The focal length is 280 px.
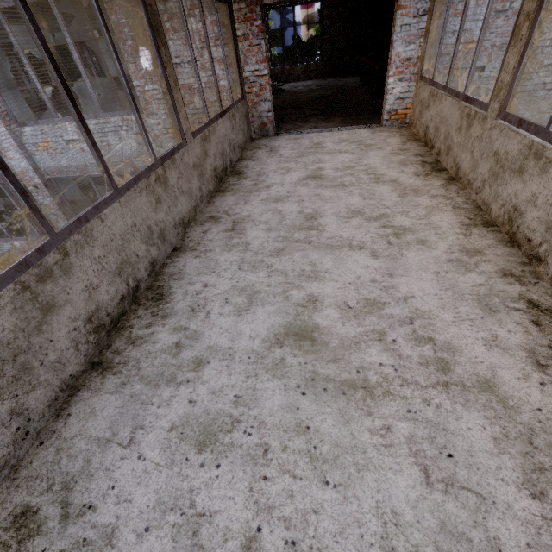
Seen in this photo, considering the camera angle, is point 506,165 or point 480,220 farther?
point 480,220

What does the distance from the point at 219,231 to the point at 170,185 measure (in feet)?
2.41

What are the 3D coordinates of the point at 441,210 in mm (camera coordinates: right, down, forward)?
(1886, -754, 3152)

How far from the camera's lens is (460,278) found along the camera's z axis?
2.30 metres

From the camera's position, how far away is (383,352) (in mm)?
1854

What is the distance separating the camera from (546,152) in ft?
7.18

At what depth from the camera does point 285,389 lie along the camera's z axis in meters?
1.73

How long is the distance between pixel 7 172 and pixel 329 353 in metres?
2.18

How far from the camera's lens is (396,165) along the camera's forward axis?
430cm

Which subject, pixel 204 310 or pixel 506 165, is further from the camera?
pixel 506 165

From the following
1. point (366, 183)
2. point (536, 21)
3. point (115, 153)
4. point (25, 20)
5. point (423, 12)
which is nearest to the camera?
point (25, 20)

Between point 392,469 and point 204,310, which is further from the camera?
point 204,310

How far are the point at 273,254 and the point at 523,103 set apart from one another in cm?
635

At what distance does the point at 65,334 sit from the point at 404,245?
2.90 metres

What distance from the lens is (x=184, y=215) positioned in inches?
134

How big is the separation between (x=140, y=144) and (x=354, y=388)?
7.72 metres

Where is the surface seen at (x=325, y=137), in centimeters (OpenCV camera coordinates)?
(106, -296, 590)

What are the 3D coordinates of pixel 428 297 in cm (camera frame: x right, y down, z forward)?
(120, 17, 217)

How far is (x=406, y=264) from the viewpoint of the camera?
251 centimetres

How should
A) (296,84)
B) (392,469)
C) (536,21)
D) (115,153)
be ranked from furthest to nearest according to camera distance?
1. (296,84)
2. (115,153)
3. (536,21)
4. (392,469)

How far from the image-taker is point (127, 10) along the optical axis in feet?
17.0

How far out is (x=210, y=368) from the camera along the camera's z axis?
74.9 inches

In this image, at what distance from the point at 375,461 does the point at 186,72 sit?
729 centimetres
